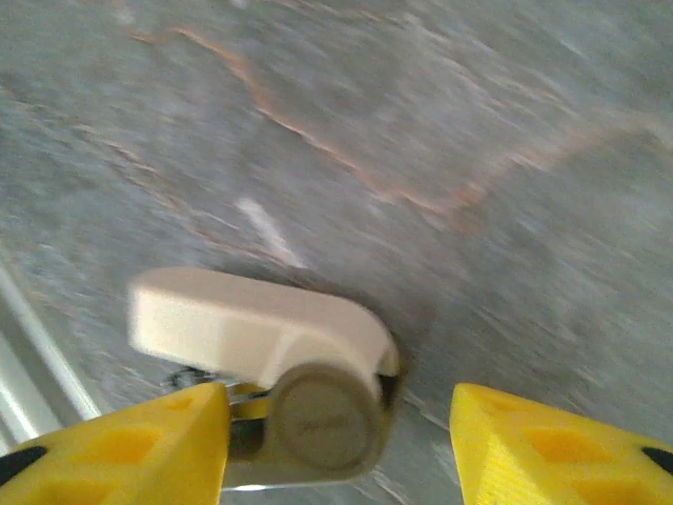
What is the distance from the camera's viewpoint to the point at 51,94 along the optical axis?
138 millimetres

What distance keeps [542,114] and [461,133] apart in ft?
0.06

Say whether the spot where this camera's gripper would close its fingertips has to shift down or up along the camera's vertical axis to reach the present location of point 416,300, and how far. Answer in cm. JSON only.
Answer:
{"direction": "up", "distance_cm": 2.2}

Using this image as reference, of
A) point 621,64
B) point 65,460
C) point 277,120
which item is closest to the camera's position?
point 65,460

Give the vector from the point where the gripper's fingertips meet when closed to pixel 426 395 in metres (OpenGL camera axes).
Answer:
(0.021, -0.001, -0.010)

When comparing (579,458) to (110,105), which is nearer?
(579,458)

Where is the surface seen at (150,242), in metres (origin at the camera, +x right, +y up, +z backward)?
(-0.060, 0.002, -0.129)

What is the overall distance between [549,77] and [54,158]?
0.15 m

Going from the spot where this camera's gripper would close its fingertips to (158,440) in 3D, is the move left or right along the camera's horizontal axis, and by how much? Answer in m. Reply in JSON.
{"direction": "left", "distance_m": 0.030}

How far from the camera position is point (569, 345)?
9.1 centimetres

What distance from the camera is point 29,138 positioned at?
0.14 meters

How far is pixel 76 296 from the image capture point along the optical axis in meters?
0.14

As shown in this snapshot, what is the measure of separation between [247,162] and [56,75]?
0.264ft

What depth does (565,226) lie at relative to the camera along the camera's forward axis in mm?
90

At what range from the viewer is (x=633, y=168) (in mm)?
85

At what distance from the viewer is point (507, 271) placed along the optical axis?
95 millimetres

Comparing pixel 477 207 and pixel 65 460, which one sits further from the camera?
pixel 477 207

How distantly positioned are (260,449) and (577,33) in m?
0.11

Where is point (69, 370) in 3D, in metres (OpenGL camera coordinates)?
(-0.096, -0.043, -0.145)

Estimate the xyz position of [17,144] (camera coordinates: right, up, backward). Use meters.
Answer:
(-0.116, 0.037, -0.146)

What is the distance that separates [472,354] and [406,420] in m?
0.03

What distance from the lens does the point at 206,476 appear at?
0.258ft

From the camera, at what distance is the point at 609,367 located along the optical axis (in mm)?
89

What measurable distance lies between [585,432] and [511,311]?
0.102 ft

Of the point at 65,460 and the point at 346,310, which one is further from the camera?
the point at 346,310

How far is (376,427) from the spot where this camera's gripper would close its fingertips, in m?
0.01

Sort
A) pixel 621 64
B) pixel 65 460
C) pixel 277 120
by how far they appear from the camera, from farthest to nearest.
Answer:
pixel 277 120, pixel 621 64, pixel 65 460
